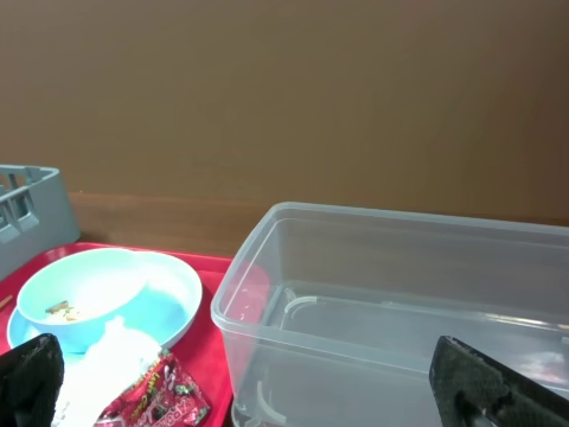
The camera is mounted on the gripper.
Lateral shift needed to align the end effector with the plate at <172, 290>?
0.081m to the left

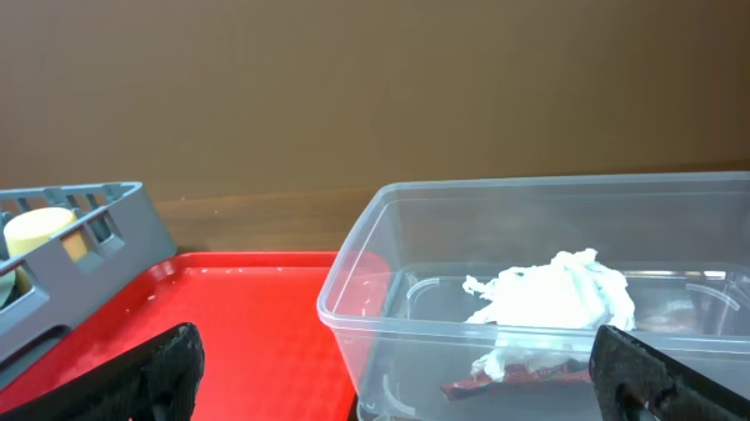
Lateral shift needed to align the end effector with the red tray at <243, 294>?
0.164m to the left

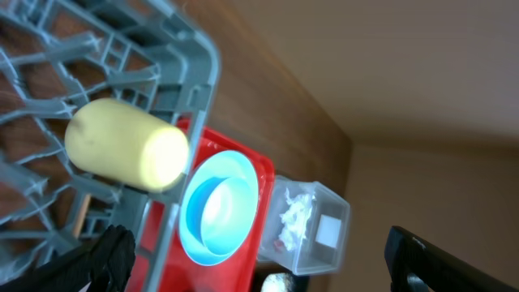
Lateral shift needed to align the end effector with the red tray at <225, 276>?
0.062m to the left

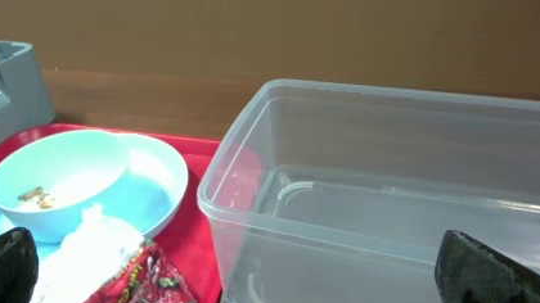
Lateral shift needed to align the end effector with the red tray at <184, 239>?
0.044m to the left

